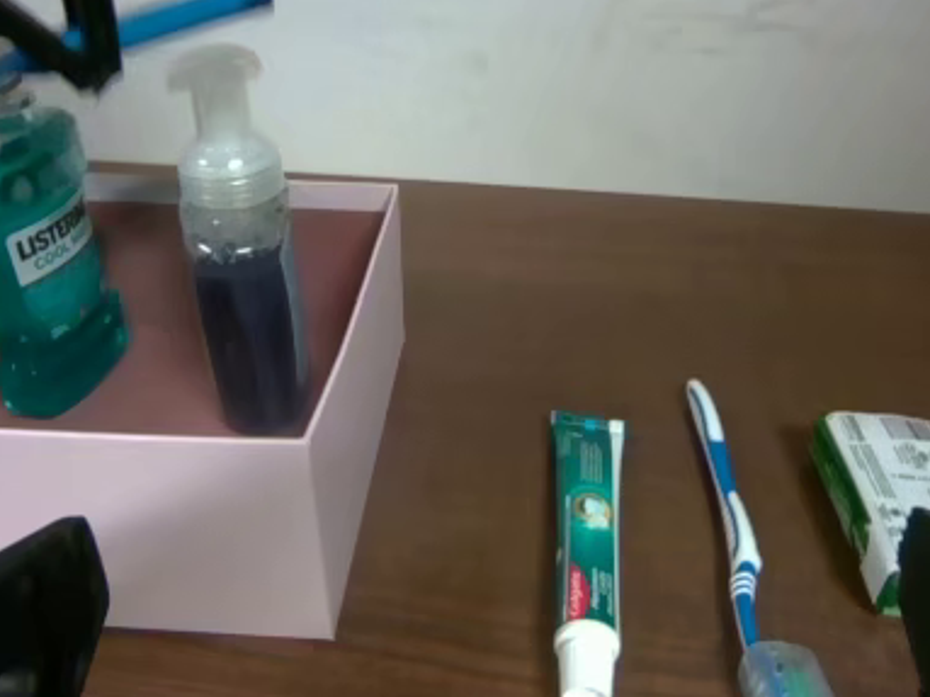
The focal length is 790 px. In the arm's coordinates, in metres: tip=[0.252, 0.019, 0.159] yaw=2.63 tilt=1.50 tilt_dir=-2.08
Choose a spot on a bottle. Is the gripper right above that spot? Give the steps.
Bottle: at (6, 178)
Going straight down, the gripper lands: below the image
Gap right in the image ≈ -0.194 m
Gap up in the image ≈ 0.229 m
Image right, in the arm's axes = (cos(yaw), sin(yaw)) = (cos(2.63), sin(2.63)) = (-0.872, 0.490)
Image up, in the arm's axes = (-sin(yaw), cos(yaw)) = (-0.490, -0.872)
Move = gap right × image right + gap up × image up = -0.194 × (-0.872, 0.490) + 0.229 × (-0.490, -0.872) = (0.057, -0.295) m
Goal = tip + move = (0.252, 0.019) + (0.057, -0.295) = (0.309, -0.276) m
Length of the move = √(0.057² + (-0.295)²) = 0.300 m
Lined up (within 0.02 m)? 0.300 ≥ 0.02, so no
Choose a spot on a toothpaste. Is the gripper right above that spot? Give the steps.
Toothpaste: at (588, 435)
Going straight down, the gripper lands: below the image
Gap right in the image ≈ 0.050 m
Gap up in the image ≈ 0.207 m
Image right, in the arm's axes = (cos(yaw), sin(yaw)) = (cos(2.63), sin(2.63)) = (-0.872, 0.490)
Image up, in the arm's axes = (-sin(yaw), cos(yaw)) = (-0.490, -0.872)
Move = gap right × image right + gap up × image up = 0.050 × (-0.872, 0.490) + 0.207 × (-0.490, -0.872) = (-0.145, -0.156) m
Goal = tip + move = (0.252, 0.019) + (-0.145, -0.156) = (0.107, -0.137) m
Length of the move = √((-0.145)² + (-0.156)²) = 0.213 m
Lined up (within 0.02 m)? 0.213 ≥ 0.02, so no
